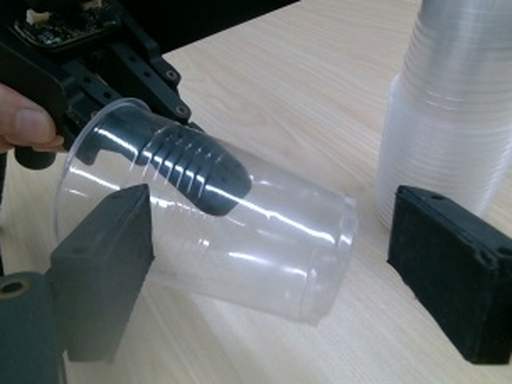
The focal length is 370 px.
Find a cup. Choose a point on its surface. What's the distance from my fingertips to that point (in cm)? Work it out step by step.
Where the fingertips would meet: pixel (267, 206), depth ≈ 11.2 cm
Cup: pixel (255, 229), depth ≈ 12.5 cm
Forward = object depth − fingertip depth = 12.5 − 11.2 = 1.3 cm
Right of the fingertips ≈ -0.3 cm
Down from the fingertips ≈ 0.9 cm
Total distance = √(forward² + right² + down²) = √(1.3² + (-0.3)² + 0.9²) = 1.6 cm
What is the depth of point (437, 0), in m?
0.165
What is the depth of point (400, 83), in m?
0.201
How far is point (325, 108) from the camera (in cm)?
36.4
